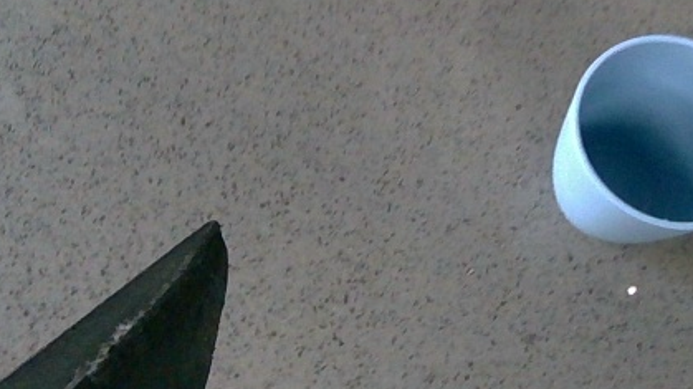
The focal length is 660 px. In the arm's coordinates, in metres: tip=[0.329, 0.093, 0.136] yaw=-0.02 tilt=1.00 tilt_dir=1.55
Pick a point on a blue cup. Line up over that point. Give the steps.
Blue cup: pixel (665, 138)
Going straight down, the gripper lands at: (439, 377)
Offset right in the picture: about 0.109 m
Offset up in the picture: about 0.107 m
Picture right, in the arm's axes = (cos(yaw), sin(yaw)) = (cos(-0.02), sin(-0.02)) = (1.000, -0.020)
Picture up, in the arm's axes = (-sin(yaw), cos(yaw)) = (0.020, 1.000)
Move = offset right * picture right + offset up * picture up = 0.109 * (1.000, -0.020) + 0.107 * (0.020, 1.000) = (0.111, 0.105) m
Goal = tip + move = (0.329, 0.093) + (0.111, 0.105) = (0.440, 0.198) m
Length of the move = sqrt(0.111^2 + 0.105^2) = 0.153 m
Lined up before moving (within 0.02 m)? 0.153 >= 0.02, so no
